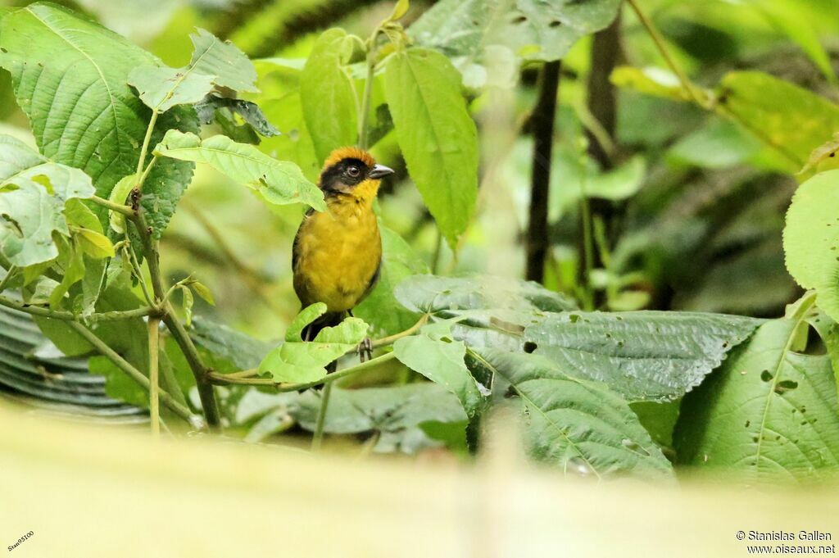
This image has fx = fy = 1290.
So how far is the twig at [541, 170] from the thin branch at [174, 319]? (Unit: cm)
34.3
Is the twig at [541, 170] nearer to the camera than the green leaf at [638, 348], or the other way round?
green leaf
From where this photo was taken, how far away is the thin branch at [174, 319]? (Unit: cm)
52.5
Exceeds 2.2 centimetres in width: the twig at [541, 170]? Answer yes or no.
no
